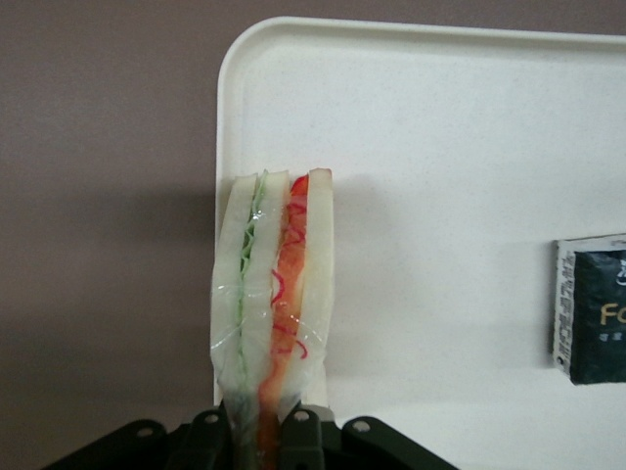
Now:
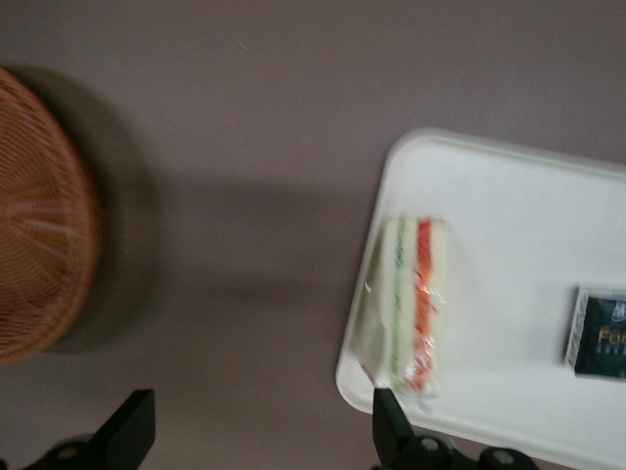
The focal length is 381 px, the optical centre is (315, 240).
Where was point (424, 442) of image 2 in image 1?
on the gripper
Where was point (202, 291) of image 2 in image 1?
out of view
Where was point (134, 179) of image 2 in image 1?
out of view
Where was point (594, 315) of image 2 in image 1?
[588, 281]
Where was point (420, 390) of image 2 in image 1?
hidden
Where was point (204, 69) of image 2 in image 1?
out of view
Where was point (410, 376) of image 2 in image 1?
hidden
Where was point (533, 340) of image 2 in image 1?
[501, 334]
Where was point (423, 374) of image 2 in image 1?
hidden
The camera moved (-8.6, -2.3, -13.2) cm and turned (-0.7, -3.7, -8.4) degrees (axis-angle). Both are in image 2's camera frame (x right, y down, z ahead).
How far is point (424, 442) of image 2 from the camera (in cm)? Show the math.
Same point in image 1: it moves with the camera, so can't triangulate
Depth ≈ 10.3 cm
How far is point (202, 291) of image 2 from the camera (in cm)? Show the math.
Same point in image 1: out of view, so can't triangulate
Depth ≈ 37.8 cm
